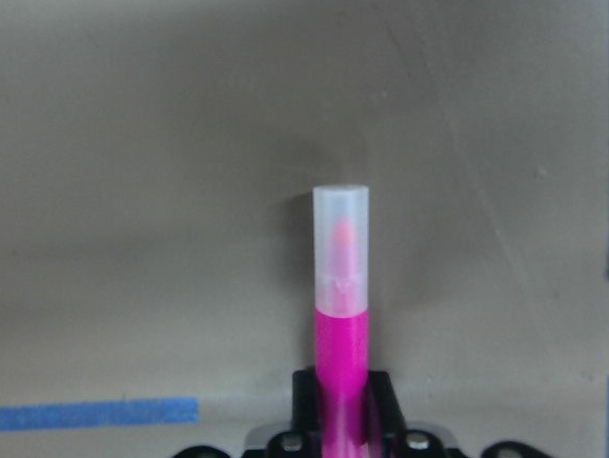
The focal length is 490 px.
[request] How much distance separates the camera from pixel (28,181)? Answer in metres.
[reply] Maybe 0.154 m.
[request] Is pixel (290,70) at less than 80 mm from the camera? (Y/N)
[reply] N
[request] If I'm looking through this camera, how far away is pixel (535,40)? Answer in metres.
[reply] 0.133 m.
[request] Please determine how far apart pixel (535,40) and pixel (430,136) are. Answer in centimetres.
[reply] 3.8 cm
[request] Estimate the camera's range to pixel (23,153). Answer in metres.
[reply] It's roughly 0.152 m from the lens.
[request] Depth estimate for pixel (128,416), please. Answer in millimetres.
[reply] 171 mm or so.
